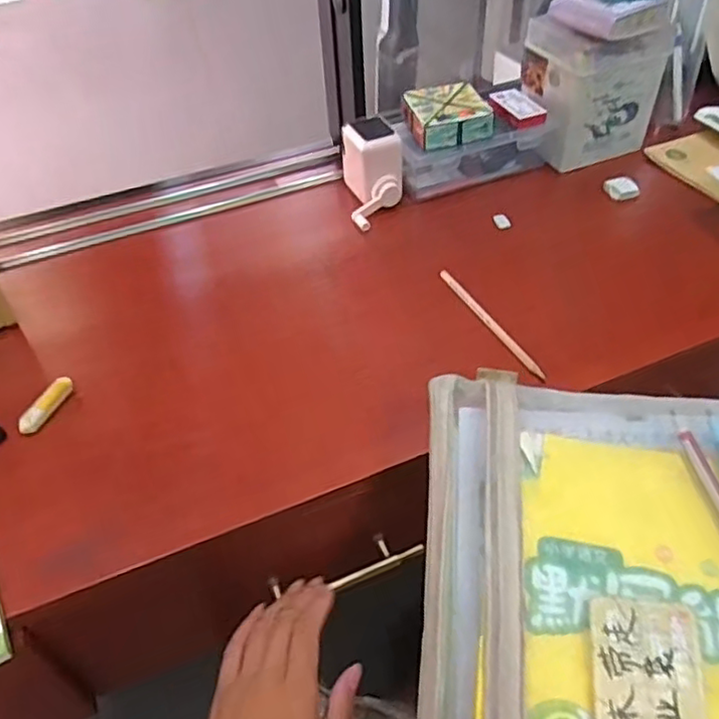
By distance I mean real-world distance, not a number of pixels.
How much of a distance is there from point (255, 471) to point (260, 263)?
25.0cm

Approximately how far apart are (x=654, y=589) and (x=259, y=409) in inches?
12.99

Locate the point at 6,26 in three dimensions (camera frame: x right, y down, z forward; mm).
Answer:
(-909, -857, 1644)

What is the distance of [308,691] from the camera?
417 millimetres

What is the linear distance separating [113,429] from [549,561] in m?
0.36

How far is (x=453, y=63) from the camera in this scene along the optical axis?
85.34 inches

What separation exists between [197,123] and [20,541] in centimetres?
175.6

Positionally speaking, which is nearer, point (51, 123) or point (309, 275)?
point (309, 275)

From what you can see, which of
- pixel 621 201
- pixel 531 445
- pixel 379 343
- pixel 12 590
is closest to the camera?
pixel 531 445

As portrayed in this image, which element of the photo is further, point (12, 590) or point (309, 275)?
point (309, 275)

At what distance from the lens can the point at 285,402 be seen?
552 millimetres

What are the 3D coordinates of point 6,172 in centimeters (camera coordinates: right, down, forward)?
(-102.0, -54.0, 184.6)

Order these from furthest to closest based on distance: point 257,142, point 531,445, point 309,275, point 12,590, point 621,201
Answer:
point 257,142, point 621,201, point 309,275, point 12,590, point 531,445

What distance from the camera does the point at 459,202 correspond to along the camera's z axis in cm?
74.1

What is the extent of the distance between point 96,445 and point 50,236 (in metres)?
0.33

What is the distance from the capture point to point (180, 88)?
189.2cm

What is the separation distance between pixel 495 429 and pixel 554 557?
77mm

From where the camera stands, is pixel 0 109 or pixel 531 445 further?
pixel 0 109

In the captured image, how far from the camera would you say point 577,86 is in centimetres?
68.8

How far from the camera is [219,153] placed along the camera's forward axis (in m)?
2.01

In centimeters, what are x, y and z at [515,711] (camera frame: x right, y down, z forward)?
(7.1, 16.1, 29.3)

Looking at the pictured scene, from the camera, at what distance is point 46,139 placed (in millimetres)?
1842

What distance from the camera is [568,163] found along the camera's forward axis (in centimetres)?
75.2
